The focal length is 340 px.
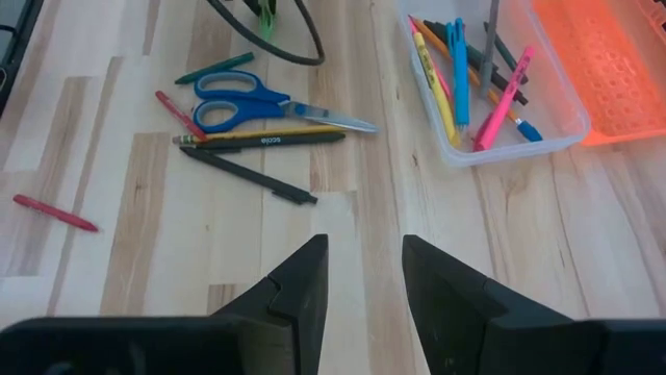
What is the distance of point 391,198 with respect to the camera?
312 millimetres

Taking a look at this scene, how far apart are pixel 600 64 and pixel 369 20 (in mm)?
256

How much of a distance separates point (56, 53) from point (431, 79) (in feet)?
1.359

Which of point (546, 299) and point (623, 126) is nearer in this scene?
point (546, 299)

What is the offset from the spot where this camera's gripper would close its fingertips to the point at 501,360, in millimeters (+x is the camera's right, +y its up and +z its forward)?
(17, -9, -54)

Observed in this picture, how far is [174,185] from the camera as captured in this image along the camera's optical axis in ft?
1.041

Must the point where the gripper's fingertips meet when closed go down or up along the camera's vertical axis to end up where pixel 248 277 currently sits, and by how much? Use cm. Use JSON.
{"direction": "down", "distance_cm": 5.5}

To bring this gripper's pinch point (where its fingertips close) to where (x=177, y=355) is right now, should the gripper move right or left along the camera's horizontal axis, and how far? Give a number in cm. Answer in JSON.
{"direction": "left", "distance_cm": 2.7}

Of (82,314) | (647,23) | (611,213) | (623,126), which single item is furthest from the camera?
(647,23)

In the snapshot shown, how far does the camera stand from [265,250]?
295 mm

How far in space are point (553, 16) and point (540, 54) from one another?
0.328 feet

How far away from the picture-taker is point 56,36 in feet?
1.266

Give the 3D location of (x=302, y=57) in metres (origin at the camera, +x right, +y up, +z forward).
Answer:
(-0.035, 0.147, 0.374)

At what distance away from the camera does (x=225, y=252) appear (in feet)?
0.966

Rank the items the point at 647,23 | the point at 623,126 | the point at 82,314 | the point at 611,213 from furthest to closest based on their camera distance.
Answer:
the point at 647,23, the point at 623,126, the point at 611,213, the point at 82,314

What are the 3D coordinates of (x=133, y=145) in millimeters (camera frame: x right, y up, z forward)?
(-199, 45, 334)

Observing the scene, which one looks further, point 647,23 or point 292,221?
point 647,23

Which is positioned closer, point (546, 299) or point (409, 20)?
point (546, 299)

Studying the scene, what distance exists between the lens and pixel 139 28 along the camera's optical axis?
38.9 centimetres

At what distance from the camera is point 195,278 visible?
0.940 ft

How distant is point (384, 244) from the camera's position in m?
0.297

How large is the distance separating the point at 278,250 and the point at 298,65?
0.203 meters

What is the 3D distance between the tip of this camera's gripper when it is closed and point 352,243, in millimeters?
190

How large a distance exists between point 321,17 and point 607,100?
32.0 centimetres

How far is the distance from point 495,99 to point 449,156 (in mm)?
97

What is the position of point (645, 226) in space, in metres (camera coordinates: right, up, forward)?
(0.280, -0.032, 0.301)

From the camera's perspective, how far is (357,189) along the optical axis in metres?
0.316
